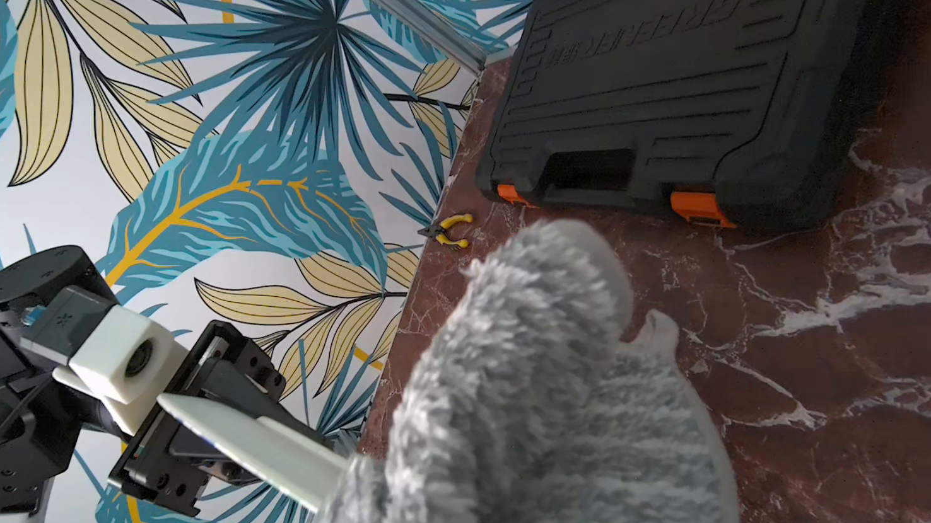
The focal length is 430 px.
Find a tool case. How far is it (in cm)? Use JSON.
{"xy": [679, 68], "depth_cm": 37.1}
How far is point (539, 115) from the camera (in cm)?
50.5
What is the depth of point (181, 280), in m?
0.661
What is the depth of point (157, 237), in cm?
63.3
